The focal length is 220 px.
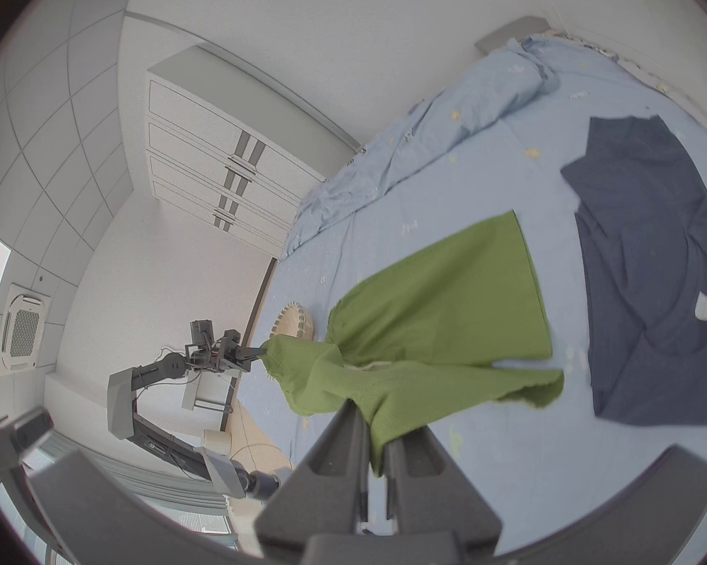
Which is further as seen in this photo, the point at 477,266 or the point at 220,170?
the point at 220,170

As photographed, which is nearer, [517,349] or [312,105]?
[517,349]

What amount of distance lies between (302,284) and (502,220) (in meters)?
0.814

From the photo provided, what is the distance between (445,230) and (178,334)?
3441mm

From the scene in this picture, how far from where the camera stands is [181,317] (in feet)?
8.361

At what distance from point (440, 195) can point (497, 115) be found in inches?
11.04

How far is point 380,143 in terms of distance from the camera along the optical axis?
30.67 inches

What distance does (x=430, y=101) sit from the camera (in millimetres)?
590

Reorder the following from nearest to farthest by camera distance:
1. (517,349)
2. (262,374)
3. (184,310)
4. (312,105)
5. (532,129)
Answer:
(517,349) < (532,129) < (262,374) < (312,105) < (184,310)

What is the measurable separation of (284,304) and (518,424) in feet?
3.344

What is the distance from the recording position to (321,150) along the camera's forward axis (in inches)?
56.52

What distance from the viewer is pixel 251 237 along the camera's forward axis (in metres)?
2.365

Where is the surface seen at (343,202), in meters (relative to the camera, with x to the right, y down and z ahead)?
(-0.047, -0.338, 0.890)

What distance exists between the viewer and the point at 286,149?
49.25 inches

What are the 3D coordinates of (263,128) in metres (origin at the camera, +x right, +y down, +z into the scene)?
(-0.595, -0.986, 1.166)

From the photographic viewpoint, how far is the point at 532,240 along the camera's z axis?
0.894 feet

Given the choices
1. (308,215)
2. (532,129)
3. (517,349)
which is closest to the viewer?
(517,349)

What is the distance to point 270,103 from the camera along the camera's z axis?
122.4 centimetres

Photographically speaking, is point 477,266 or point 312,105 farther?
point 312,105

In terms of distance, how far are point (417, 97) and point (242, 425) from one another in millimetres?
3846

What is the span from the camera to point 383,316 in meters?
0.420

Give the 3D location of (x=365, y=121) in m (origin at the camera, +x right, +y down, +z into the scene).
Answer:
(0.074, -1.231, 1.419)

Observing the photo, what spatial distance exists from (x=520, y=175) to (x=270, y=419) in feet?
3.407
